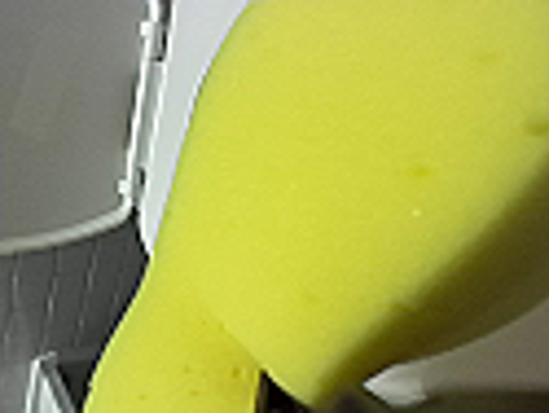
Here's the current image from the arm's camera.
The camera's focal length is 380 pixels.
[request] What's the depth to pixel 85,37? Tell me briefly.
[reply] Roughly 402 millimeters.
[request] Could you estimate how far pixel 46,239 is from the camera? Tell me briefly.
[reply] Estimated at 429 millimeters.
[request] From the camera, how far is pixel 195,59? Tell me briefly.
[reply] 395 millimeters or so.
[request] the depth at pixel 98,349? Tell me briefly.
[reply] 965 millimeters.
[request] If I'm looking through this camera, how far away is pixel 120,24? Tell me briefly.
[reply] I'd say 415 millimeters.
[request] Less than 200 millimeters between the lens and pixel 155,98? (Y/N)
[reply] N.
